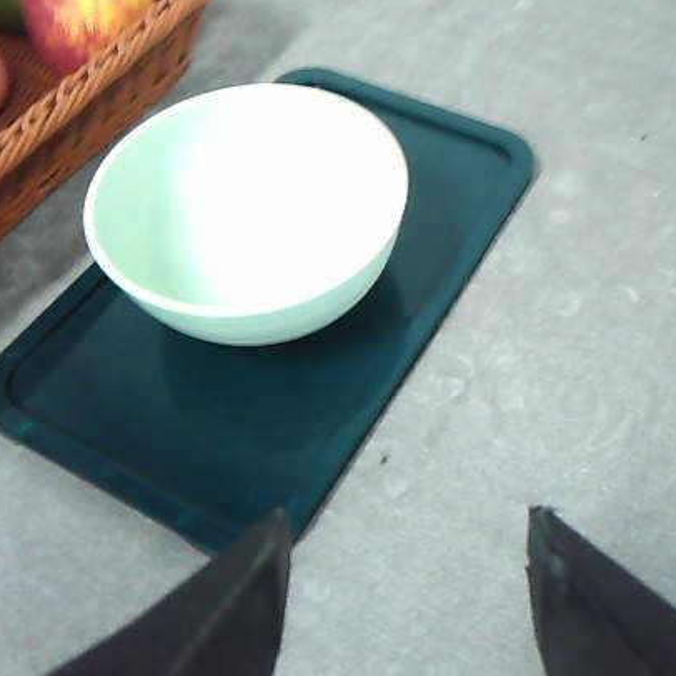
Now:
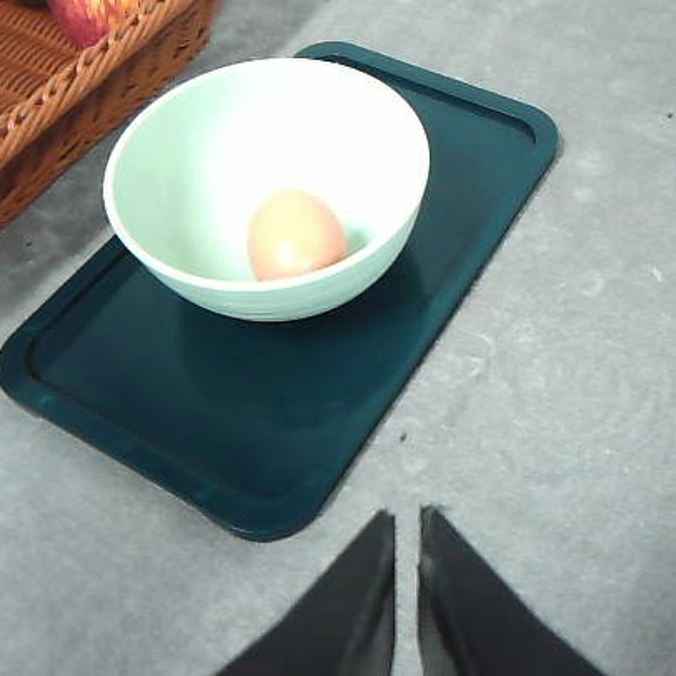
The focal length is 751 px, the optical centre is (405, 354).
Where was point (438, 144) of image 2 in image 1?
[416, 168]
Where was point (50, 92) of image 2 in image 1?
[30, 120]
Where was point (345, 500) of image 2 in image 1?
[327, 523]
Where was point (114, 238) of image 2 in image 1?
[93, 265]
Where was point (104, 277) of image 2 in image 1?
[84, 304]
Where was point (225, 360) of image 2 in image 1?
[206, 385]
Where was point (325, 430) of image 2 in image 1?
[306, 453]
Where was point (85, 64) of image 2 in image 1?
[65, 92]
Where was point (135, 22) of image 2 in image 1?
[115, 50]
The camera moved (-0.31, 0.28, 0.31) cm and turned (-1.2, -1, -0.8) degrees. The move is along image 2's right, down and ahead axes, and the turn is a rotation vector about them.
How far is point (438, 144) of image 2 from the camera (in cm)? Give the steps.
In image 1: (416, 168)
Lens distortion: small
With the camera's turn undone = (416, 168) rotated by (1.2, 1, 0.8) degrees = (432, 151)
Disparity in y = 151 - 144 = 7 px, too small to triangulate
Depth by eye: about 40.1 cm
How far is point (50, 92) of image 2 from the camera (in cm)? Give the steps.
In image 1: (30, 120)
Lens distortion: small
With the camera's turn undone = (30, 120) rotated by (1.2, 1, 0.8) degrees = (47, 100)
Disparity in y = 100 - 92 = 8 px, too small to triangulate
Depth by eye: about 34.1 cm
